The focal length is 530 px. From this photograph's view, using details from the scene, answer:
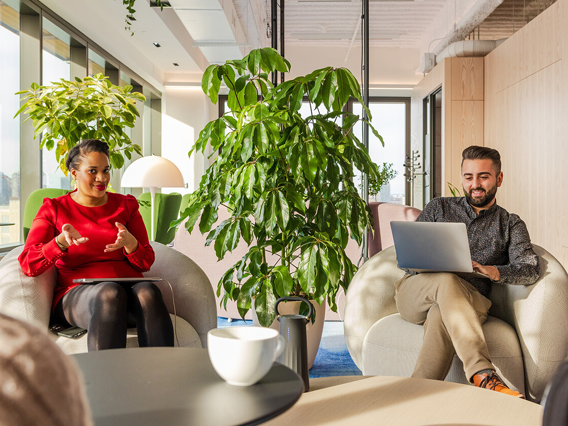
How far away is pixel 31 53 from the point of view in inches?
194

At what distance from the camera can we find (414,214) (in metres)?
3.53

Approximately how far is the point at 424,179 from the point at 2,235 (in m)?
6.18

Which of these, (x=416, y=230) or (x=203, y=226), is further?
(x=203, y=226)

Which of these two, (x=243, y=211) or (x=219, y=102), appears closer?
(x=243, y=211)

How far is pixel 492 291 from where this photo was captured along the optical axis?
7.09 ft

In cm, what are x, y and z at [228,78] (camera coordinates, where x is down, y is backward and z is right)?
(-61, -241, -25)

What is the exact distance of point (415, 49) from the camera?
8946 mm

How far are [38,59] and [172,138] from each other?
3.83 metres

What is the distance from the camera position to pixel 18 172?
4787mm

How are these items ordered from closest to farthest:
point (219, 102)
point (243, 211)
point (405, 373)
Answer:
point (405, 373)
point (243, 211)
point (219, 102)

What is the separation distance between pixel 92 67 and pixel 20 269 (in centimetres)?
529

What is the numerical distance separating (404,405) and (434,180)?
23.8 feet

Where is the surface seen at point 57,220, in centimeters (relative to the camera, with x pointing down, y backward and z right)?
(3, -212, -89)

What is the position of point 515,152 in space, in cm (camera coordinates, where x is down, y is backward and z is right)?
(-70, -610, 268)

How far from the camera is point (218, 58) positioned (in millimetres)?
7338

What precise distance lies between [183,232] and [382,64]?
6.40 m

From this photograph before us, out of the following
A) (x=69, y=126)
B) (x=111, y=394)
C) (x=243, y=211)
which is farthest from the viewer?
(x=69, y=126)

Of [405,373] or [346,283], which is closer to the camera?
[405,373]

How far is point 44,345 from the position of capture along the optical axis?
38 centimetres

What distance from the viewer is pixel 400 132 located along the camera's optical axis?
935cm

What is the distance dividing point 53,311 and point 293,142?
1.13 m

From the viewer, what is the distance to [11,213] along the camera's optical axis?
4.65 meters
